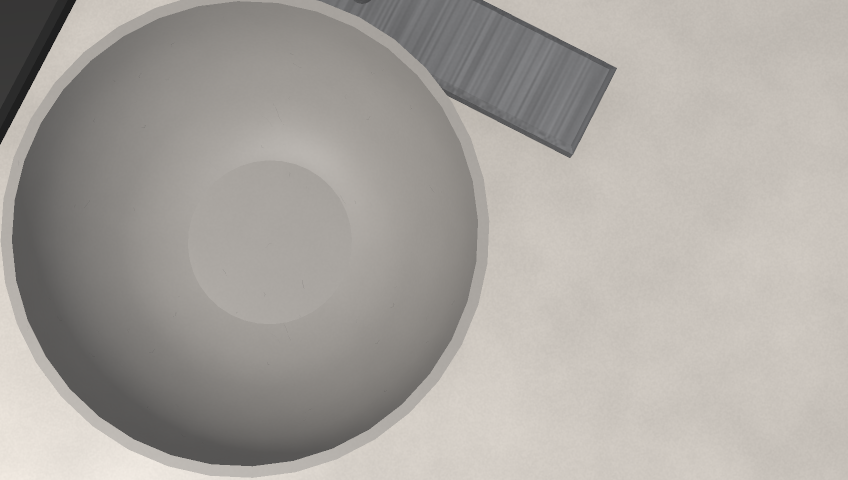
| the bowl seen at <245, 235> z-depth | 35.7 centimetres |
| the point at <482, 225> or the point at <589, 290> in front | the point at <482, 225> |
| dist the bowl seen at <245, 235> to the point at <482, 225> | 8.6 centimetres |
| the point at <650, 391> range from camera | 35.8 centimetres |
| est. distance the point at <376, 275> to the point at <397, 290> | 1.0 centimetres |
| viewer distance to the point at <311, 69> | 34.1 centimetres |
